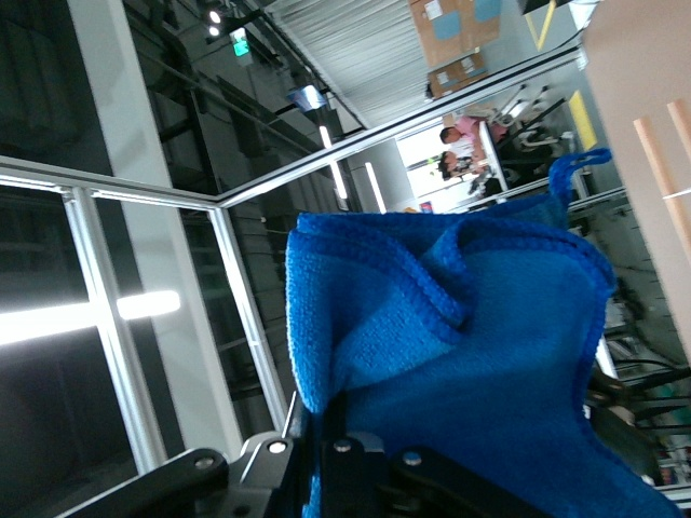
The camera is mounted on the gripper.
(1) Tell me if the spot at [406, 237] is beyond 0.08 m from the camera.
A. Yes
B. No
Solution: A
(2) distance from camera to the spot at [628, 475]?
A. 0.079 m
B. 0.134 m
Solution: B
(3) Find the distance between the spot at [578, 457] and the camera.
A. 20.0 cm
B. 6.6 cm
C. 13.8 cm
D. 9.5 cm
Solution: C
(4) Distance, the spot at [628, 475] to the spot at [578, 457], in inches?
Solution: 0.6 in
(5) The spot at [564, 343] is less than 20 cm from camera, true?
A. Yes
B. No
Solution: A
